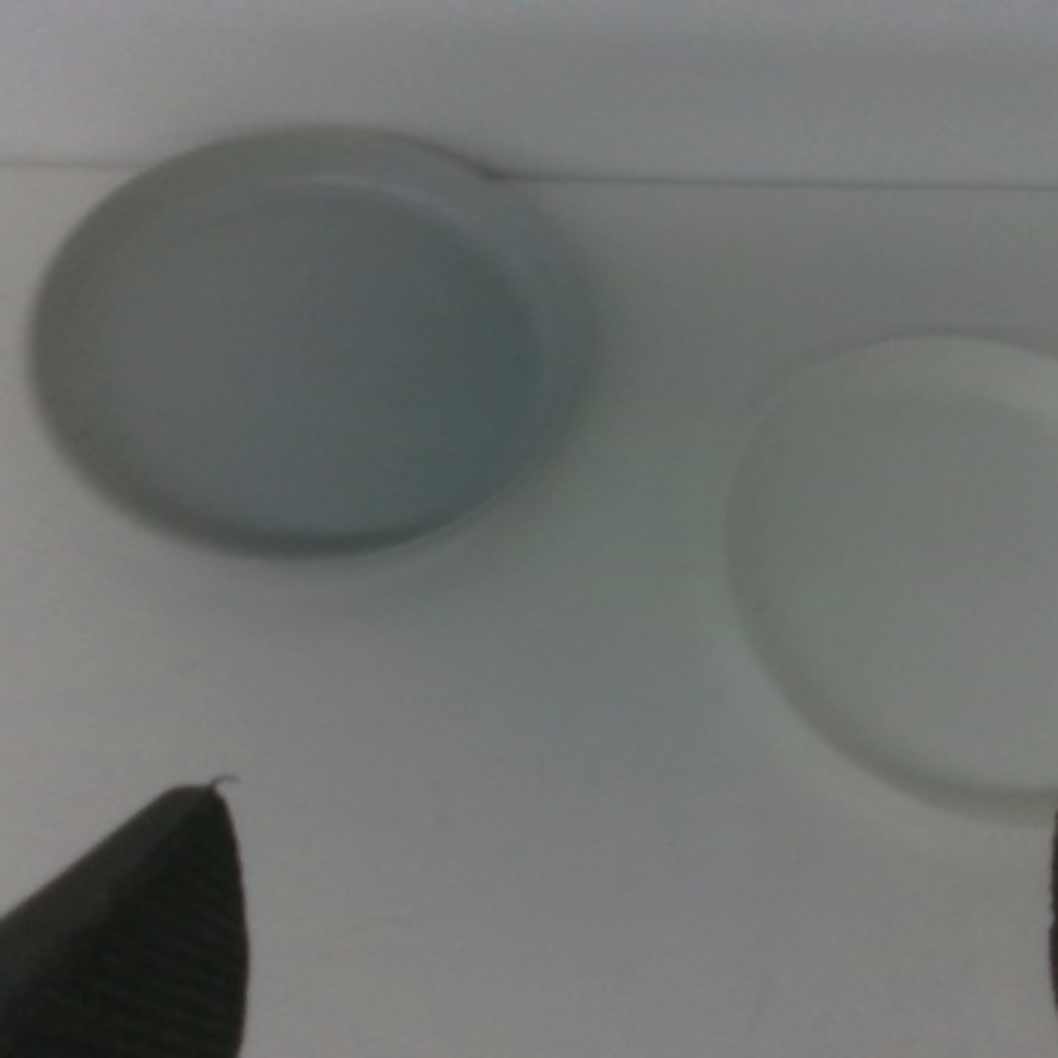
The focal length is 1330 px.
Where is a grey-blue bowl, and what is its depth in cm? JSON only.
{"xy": [292, 336], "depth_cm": 48.5}
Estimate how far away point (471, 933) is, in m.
0.386
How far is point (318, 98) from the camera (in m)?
0.504
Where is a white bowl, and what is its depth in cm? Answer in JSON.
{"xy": [994, 565], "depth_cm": 46.7}
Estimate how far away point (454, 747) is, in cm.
41.3
